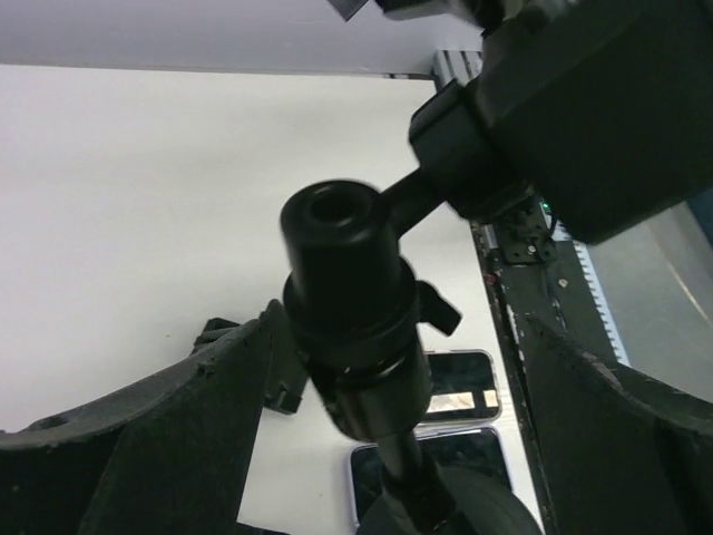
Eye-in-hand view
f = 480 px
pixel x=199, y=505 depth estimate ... 88 millimeters.
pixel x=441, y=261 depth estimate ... 566 millimeters.
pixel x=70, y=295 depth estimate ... 512 millimeters.
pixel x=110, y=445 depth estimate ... 68 millimeters.
